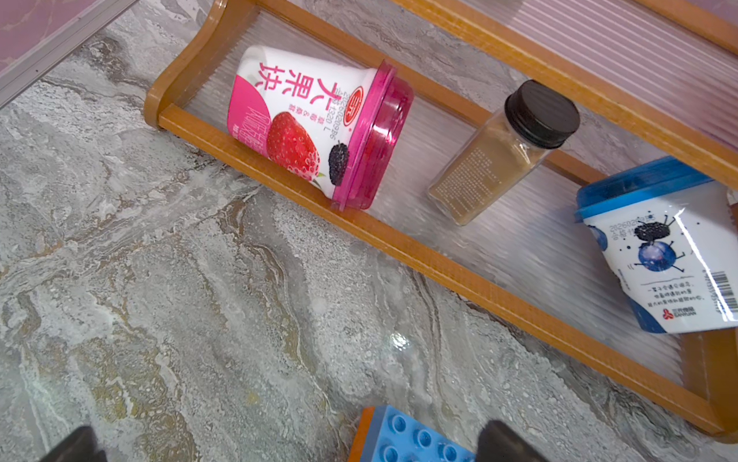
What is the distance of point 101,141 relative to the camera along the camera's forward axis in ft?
0.859

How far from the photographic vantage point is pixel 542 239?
38.8 centimetres

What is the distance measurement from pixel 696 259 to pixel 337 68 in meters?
0.281

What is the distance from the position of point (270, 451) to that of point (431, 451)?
9.4 cm

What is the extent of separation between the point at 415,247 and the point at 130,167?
0.732ft

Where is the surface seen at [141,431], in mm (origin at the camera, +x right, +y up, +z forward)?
(-131, -109, 206)

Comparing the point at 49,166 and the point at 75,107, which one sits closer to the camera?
the point at 49,166

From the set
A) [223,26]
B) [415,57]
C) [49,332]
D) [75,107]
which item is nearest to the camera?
[49,332]

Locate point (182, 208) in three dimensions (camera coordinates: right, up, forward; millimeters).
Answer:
(-139, 16, 268)

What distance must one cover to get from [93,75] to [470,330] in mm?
360

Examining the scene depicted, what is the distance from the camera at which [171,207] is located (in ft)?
0.867

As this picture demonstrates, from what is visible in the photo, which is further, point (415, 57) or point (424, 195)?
point (415, 57)

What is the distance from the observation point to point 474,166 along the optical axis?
296 mm

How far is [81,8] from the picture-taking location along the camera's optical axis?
0.352 metres

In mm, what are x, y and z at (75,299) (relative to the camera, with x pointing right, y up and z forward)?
(-185, -41, 215)

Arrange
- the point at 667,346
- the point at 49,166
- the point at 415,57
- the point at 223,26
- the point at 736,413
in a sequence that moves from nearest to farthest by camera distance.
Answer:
the point at 49,166, the point at 223,26, the point at 736,413, the point at 667,346, the point at 415,57

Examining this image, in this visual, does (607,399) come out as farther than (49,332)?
Yes

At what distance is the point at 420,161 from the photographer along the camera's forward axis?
36.9cm

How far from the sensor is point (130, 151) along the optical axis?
0.880 feet

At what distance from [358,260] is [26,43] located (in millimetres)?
365

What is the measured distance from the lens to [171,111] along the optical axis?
26.8 cm

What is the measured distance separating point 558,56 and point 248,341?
0.234m

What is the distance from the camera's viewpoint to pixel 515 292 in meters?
0.353
